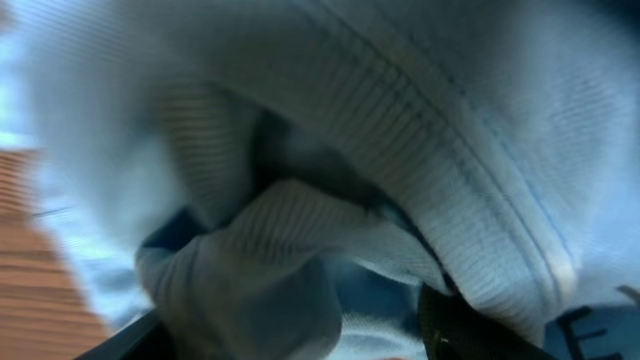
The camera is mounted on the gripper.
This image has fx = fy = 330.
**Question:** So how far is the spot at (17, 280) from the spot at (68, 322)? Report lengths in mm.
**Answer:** Approximately 32 millimeters.

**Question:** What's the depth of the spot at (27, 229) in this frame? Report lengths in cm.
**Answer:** Approximately 15 centimeters.

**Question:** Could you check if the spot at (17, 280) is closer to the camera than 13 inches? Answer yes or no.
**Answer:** Yes.

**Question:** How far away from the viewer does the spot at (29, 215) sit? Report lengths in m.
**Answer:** Approximately 0.14 meters.

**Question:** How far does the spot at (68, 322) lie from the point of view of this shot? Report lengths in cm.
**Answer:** Approximately 17 centimeters.

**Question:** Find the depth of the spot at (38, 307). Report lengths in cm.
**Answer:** Approximately 16 centimeters.

